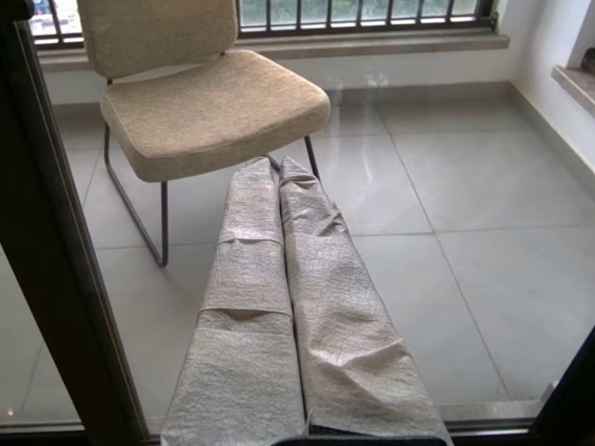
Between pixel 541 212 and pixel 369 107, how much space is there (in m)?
0.784

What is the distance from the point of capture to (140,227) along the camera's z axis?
171.3 centimetres

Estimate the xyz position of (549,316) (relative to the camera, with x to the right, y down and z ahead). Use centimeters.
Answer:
(68.3, 25.5, 154.8)

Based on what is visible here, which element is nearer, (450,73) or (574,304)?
(574,304)

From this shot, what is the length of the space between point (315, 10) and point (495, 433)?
1689 mm

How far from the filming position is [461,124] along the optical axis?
7.195ft

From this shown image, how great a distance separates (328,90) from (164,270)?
44.19 inches

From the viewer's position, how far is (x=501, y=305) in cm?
156.3

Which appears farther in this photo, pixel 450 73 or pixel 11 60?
pixel 450 73

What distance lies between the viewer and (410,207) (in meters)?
1.852

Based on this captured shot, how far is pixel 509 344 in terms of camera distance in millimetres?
1473

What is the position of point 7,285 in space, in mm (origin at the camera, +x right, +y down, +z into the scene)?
(-883, 193, 1524)

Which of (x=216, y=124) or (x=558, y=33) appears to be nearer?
(x=216, y=124)

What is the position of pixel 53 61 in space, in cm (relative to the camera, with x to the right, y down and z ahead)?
(-98.4, -65.2, 202.3)

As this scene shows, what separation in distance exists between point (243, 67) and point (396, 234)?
2.465 ft

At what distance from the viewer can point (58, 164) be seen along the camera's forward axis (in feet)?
1.973

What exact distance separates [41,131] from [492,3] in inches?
85.84

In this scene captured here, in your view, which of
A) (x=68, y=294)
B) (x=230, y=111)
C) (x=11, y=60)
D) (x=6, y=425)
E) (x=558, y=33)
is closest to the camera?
(x=11, y=60)

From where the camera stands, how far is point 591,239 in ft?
5.793

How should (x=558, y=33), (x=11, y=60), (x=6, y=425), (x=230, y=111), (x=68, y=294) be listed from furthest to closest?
(x=558, y=33)
(x=230, y=111)
(x=6, y=425)
(x=68, y=294)
(x=11, y=60)

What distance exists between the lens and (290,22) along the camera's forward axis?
2.208 meters

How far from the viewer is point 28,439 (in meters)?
1.115

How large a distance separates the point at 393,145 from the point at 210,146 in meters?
0.902
